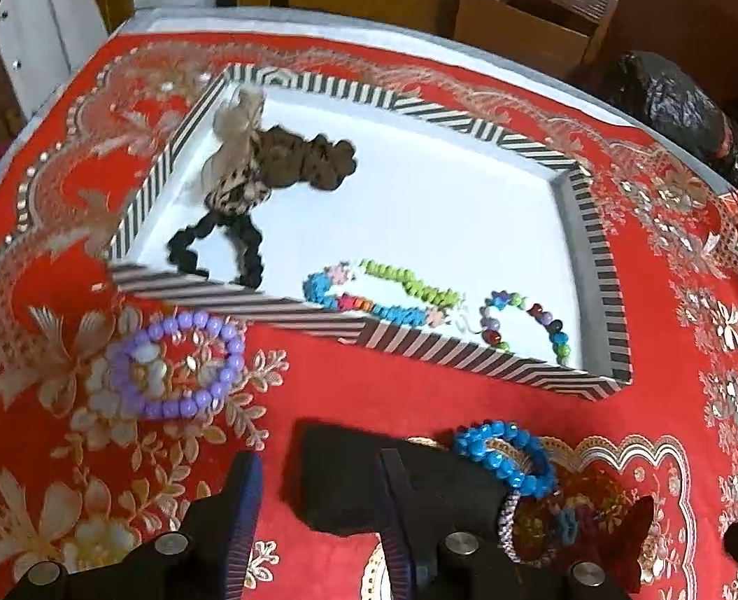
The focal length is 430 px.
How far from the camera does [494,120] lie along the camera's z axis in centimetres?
43.4

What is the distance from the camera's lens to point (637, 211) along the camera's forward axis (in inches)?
16.88

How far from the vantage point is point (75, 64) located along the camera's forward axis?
617mm

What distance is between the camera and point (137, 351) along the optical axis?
0.701 feet

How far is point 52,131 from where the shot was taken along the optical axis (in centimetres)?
29.1

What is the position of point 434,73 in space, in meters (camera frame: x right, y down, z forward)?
(0.084, -0.273, 0.465)

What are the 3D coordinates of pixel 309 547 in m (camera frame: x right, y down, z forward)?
(-0.027, 0.121, 0.184)

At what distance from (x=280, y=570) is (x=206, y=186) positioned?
228 millimetres

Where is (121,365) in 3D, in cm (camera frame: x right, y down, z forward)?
(-13.6, 3.3, 20.7)

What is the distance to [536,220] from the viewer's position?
0.351m

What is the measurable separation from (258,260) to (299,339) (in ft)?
0.169

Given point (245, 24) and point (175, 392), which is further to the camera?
point (245, 24)

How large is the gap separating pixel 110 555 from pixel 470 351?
21.9cm

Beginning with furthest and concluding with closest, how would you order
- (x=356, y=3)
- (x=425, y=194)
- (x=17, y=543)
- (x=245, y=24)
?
(x=356, y=3)
(x=245, y=24)
(x=425, y=194)
(x=17, y=543)

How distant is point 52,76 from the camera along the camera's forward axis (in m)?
0.597

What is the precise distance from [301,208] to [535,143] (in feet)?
0.747

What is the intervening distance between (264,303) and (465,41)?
2.881 feet

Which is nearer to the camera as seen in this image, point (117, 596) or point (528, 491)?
point (117, 596)

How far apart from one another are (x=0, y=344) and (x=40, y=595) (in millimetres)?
222

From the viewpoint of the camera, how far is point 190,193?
278mm

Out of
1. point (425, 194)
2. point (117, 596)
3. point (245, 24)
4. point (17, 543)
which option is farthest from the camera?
point (245, 24)

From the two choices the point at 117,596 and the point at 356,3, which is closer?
the point at 117,596

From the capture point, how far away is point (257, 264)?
243 mm
